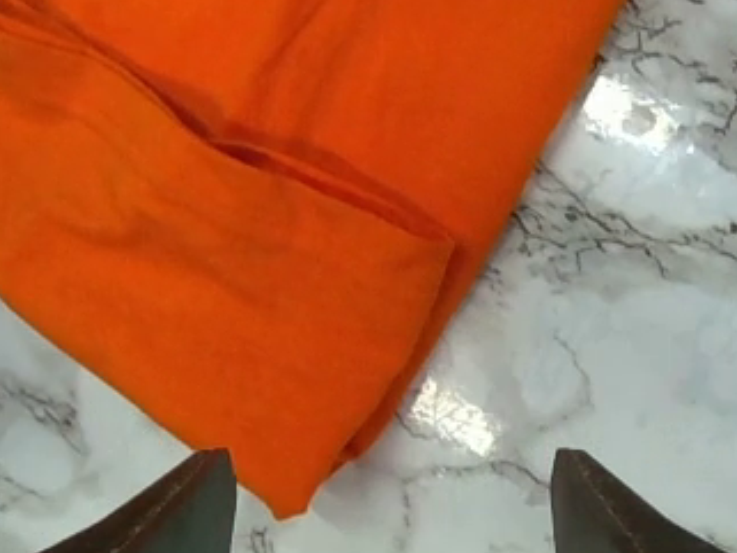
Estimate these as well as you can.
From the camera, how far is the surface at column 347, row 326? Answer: ~275 millimeters.
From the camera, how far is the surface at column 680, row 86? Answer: ~246 millimeters.
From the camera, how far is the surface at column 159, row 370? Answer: ~296 millimeters.
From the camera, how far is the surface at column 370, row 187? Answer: ~274 millimeters.
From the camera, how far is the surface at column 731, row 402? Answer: ~240 millimeters.
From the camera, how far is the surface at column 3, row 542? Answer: ~346 millimeters.
